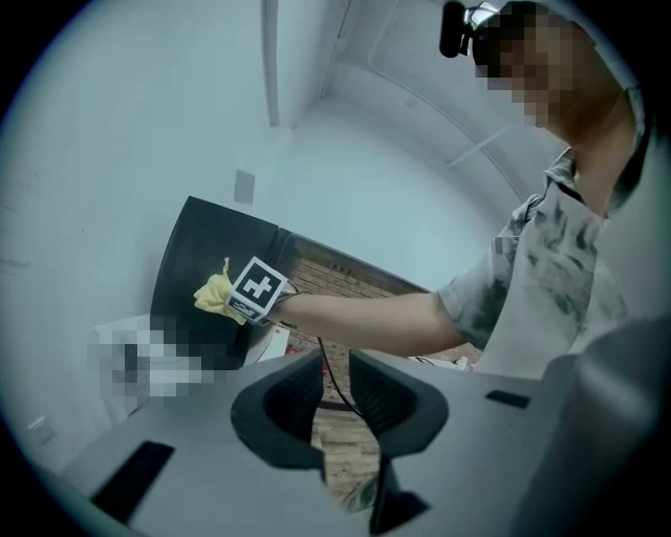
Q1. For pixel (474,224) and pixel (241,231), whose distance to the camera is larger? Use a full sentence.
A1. Between pixel (474,224) and pixel (241,231), the greater distance from the camera belongs to pixel (474,224).

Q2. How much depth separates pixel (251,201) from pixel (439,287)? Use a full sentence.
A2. Measured from the camera, pixel (439,287) sits behind pixel (251,201) by 0.43 m.

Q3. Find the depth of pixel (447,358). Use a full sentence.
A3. In this image, the depth of pixel (447,358) is roughly 1.60 m.

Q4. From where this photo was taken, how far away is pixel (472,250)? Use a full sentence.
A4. Measured from the camera, pixel (472,250) is 1.60 m away.

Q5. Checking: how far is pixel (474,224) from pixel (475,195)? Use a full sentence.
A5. The direct distance between pixel (474,224) and pixel (475,195) works out to 0.50 m.

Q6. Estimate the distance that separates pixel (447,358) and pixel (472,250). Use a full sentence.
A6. The straight-line distance between pixel (447,358) and pixel (472,250) is 1.39 m.

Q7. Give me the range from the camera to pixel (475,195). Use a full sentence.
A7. Relative to the camera, pixel (475,195) sits at a depth of 1.69 m.

